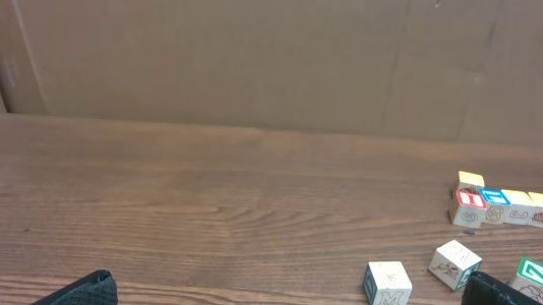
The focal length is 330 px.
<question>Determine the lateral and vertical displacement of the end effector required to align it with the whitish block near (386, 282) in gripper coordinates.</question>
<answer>right: 87 millimetres / down: 132 millimetres</answer>
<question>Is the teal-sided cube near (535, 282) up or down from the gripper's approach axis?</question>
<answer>down</answer>
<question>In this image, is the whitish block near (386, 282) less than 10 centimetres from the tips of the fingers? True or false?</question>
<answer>false</answer>
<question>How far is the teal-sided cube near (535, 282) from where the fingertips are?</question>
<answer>approx 297 millimetres</answer>
